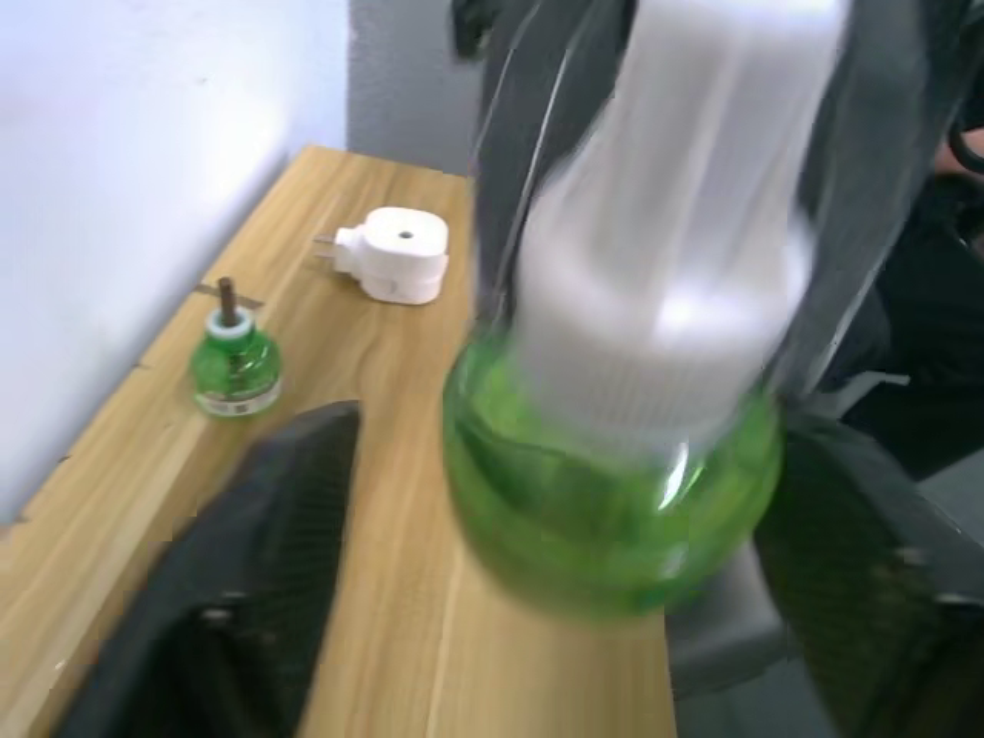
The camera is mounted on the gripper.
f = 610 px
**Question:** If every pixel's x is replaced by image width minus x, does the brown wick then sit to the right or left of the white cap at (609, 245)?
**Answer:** Right

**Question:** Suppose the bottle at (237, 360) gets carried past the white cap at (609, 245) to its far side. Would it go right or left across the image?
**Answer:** Right

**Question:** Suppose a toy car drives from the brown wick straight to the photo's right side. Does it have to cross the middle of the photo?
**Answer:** Yes

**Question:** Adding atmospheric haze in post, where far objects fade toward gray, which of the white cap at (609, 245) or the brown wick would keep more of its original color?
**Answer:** The white cap

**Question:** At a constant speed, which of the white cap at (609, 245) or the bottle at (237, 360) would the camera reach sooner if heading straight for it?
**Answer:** The white cap

